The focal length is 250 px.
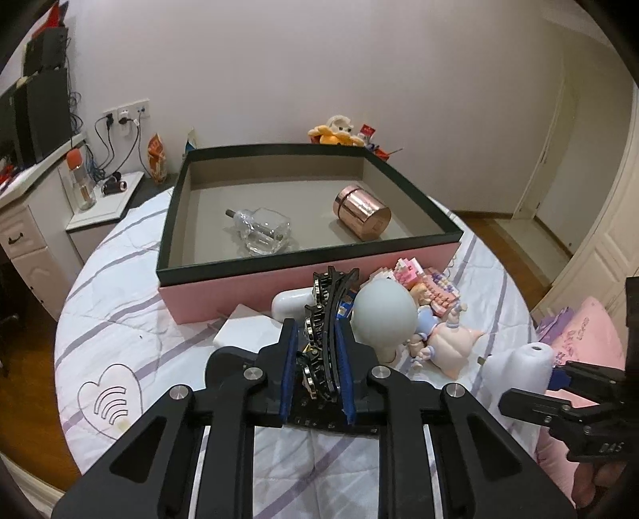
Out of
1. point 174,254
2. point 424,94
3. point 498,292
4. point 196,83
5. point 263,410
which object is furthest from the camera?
point 424,94

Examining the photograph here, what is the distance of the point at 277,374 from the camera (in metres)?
0.078

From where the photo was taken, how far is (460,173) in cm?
157.3

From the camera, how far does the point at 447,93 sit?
1066 millimetres

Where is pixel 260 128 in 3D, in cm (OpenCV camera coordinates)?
(-24.5, -62.5, 100.6)

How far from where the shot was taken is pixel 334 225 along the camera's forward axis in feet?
0.945

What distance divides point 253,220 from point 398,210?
0.197 m

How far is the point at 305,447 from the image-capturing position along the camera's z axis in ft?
0.402

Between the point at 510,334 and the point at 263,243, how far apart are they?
28.6cm

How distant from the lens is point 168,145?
0.897 metres

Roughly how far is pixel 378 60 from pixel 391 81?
0.145m

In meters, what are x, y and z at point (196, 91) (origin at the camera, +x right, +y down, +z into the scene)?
(-0.503, -0.733, 0.777)

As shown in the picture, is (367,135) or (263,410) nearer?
(263,410)

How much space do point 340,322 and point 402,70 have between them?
4.580ft

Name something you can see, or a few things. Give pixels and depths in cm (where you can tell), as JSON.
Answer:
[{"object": "glass bottle", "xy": [262, 229]}, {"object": "rose-gold canister", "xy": [361, 211], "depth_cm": 25.1}, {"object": "black remote control", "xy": [326, 319], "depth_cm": 12.5}, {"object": "grey-headed figurine", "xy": [383, 315], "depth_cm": 14.0}, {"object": "white flat box", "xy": [248, 331], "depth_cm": 16.0}, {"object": "white case", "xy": [289, 305], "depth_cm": 16.7}]

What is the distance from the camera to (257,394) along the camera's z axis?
0.230ft

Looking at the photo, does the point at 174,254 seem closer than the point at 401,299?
No

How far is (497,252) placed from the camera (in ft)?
5.551
